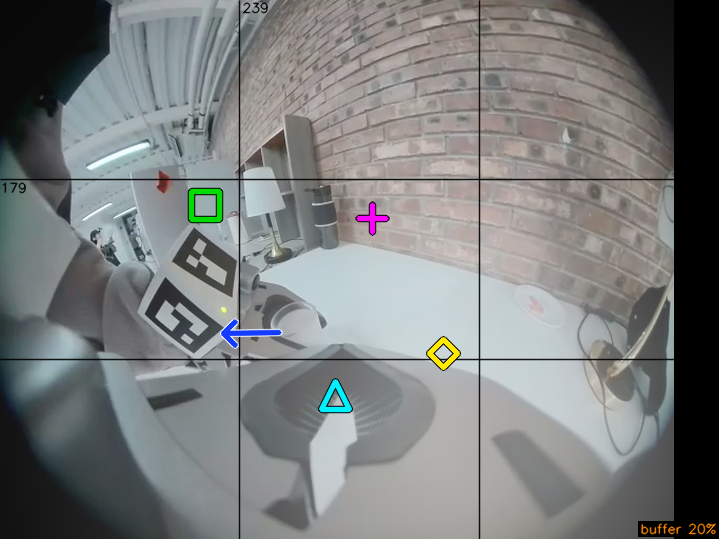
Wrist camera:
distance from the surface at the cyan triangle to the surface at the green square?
It comes to 71.2 in.
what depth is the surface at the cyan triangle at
Roughly 3.5 in from the viewpoint.
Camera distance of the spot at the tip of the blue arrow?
Estimated at 3.5 in.
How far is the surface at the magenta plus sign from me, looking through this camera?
22.6 in, roughly.
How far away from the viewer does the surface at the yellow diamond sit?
8.3 in.
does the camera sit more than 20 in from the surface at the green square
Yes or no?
Yes.
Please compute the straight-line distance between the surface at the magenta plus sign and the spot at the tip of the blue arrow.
Roughly 22.4 in.
